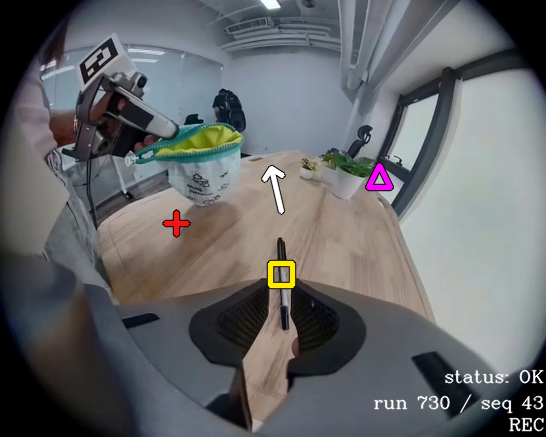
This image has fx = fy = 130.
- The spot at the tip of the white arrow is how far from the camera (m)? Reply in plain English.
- From the lens, the spot at the tip of the white arrow is about 0.563 m away.
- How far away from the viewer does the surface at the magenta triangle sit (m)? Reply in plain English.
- The distance between the lens and the surface at the magenta triangle is 1.369 m.
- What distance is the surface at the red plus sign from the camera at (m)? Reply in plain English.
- By my estimate, the surface at the red plus sign is 0.215 m from the camera.
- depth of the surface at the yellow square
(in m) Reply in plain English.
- In this image, the depth of the surface at the yellow square is roughly 0.175 m.
